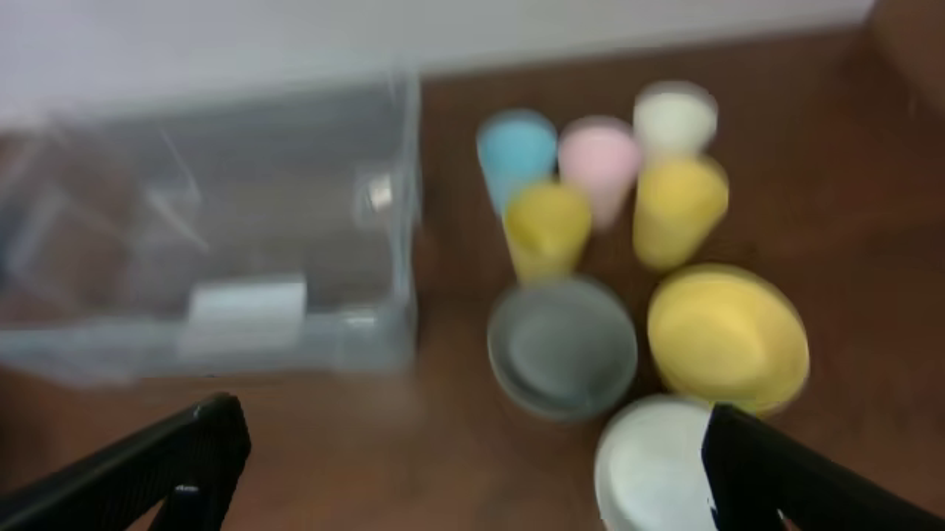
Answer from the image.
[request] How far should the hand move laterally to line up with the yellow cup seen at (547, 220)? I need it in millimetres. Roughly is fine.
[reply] 70 mm to the right
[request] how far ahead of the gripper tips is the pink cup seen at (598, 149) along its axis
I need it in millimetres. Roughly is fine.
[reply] approx. 403 mm
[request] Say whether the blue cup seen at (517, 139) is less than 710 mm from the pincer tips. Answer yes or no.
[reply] yes
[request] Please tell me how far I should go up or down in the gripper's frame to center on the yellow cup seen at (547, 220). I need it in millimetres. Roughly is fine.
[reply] 75 mm down
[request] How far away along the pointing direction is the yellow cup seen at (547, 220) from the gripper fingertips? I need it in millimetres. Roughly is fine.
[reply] approx. 345 mm
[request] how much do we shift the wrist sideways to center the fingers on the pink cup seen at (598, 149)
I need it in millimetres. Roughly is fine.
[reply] 125 mm to the right
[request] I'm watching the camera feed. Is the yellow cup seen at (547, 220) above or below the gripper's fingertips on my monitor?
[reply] above
